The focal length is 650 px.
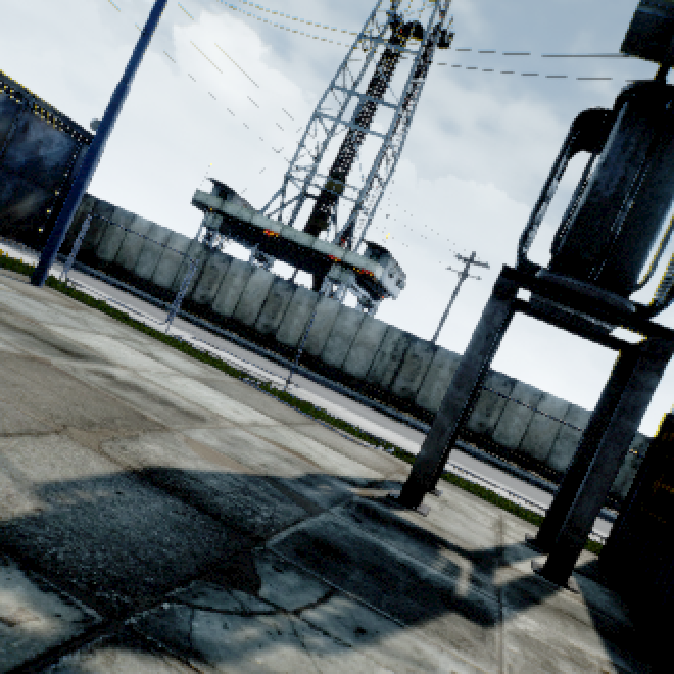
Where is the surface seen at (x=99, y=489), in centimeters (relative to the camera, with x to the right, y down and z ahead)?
(-173, 112, 472)

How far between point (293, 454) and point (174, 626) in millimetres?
5786

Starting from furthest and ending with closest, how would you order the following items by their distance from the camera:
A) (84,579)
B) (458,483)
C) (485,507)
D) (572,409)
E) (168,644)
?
(572,409)
(458,483)
(485,507)
(84,579)
(168,644)

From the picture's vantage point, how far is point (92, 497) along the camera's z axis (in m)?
4.52

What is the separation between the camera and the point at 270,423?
1082 centimetres

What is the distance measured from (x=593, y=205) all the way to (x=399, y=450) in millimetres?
7824

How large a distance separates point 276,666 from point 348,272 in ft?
121

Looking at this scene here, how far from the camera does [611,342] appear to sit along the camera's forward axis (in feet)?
35.6

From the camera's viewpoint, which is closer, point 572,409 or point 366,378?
point 572,409

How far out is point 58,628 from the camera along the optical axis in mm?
2899

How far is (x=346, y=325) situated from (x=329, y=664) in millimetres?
26914

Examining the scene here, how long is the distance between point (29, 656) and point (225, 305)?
29.9 m

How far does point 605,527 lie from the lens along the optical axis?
20.9 m

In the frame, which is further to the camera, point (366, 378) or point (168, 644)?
point (366, 378)

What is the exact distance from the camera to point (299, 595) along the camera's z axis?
4.43 m

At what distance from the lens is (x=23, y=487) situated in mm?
4190

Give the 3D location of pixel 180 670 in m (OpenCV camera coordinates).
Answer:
(-0.72, 1.55, 2.99)

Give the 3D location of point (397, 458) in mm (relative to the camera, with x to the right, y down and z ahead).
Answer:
(1256, 2562, 13539)

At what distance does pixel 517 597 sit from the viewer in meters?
6.91

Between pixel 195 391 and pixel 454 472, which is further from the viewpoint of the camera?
pixel 454 472

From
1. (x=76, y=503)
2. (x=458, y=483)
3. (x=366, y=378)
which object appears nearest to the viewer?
(x=76, y=503)

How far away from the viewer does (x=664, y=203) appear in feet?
28.5

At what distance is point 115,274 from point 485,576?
30.2 meters
